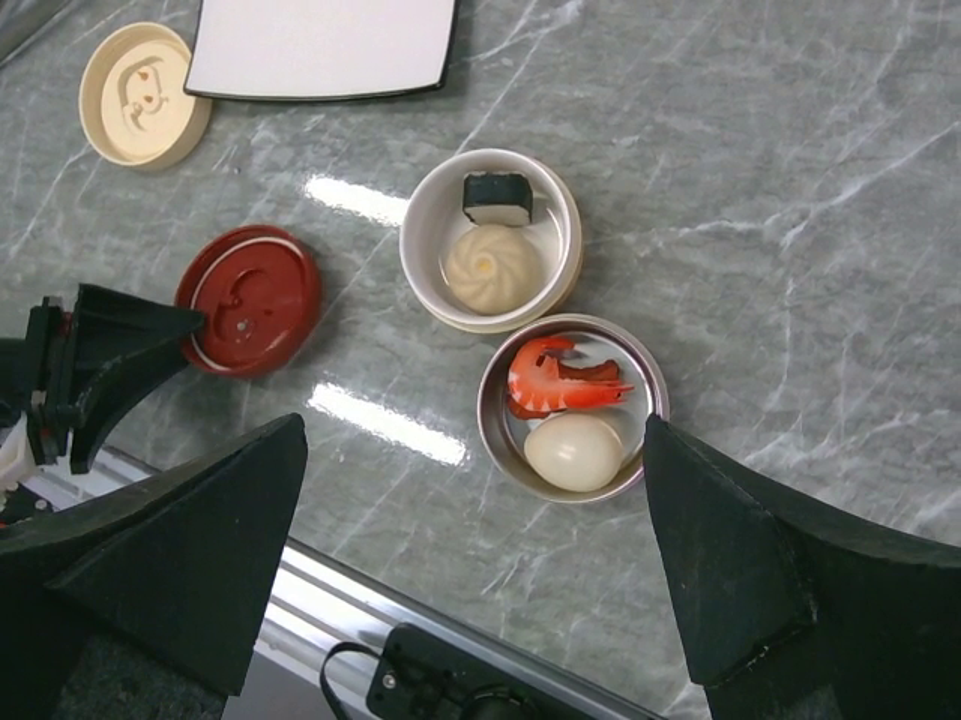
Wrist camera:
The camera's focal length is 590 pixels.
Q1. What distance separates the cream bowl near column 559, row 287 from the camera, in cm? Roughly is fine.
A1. approx. 36 cm

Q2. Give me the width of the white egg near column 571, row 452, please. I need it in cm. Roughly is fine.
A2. approx. 6 cm

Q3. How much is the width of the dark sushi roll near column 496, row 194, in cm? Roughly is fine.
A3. approx. 4 cm

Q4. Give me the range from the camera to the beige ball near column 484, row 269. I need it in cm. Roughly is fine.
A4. approx. 37 cm

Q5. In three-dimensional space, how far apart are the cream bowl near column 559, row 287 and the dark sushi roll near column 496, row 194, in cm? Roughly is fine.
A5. approx. 7 cm

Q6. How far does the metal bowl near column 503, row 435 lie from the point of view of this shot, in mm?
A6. approx. 388 mm

